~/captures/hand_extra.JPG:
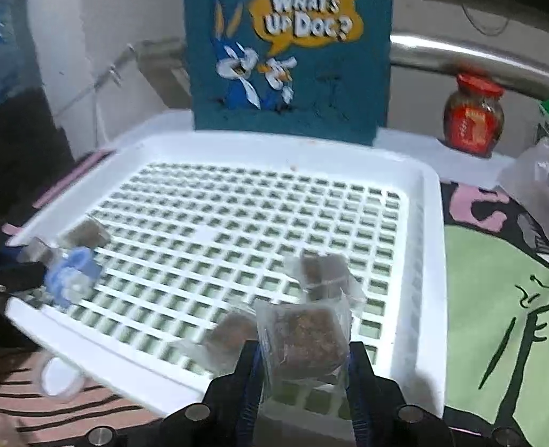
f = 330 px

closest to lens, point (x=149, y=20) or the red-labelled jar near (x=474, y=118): The red-labelled jar near (x=474, y=118).
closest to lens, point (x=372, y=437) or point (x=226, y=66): Point (x=372, y=437).
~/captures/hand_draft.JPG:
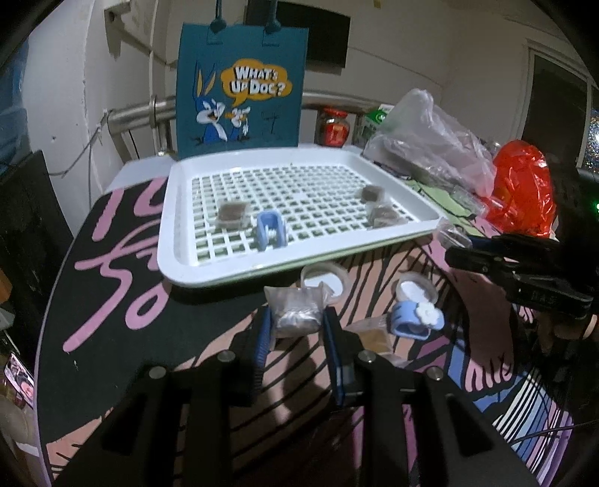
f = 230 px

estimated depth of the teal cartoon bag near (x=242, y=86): 0.359 metres.
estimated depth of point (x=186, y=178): 0.299 metres.
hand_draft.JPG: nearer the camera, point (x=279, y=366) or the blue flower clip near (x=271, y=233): Point (x=279, y=366).
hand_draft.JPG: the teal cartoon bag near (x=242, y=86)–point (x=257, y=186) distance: 0.253 metres.
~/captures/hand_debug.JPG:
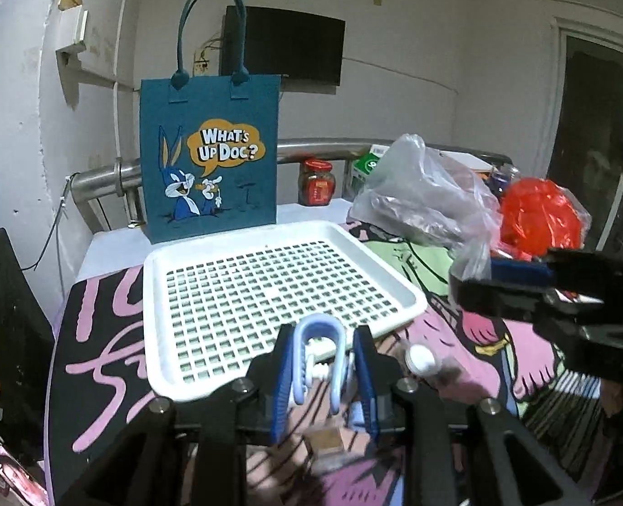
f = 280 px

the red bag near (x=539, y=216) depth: 0.368 metres.
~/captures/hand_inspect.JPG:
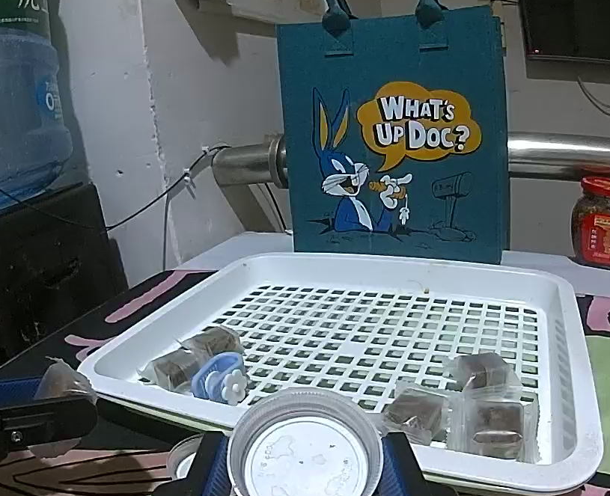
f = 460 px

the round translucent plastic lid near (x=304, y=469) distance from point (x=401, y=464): 0.032 metres.
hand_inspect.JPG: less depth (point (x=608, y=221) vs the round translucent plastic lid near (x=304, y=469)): The round translucent plastic lid near (x=304, y=469).
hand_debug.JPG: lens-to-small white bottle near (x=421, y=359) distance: 0.255 metres.
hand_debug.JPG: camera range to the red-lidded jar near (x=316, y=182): 0.624 metres.
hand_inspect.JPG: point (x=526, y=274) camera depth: 0.367 metres.
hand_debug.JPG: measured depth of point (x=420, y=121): 2.118 metres.
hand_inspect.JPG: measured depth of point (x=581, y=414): 0.186 metres.
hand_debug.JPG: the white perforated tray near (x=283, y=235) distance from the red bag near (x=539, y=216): 0.460 metres.
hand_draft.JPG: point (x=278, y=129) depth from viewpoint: 0.439 metres.
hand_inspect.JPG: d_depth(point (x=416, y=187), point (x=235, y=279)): 0.068 metres.
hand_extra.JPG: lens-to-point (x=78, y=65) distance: 0.431 metres.
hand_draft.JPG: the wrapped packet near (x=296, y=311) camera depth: 0.116 metres.
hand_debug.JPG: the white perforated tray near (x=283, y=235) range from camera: 0.463 metres.
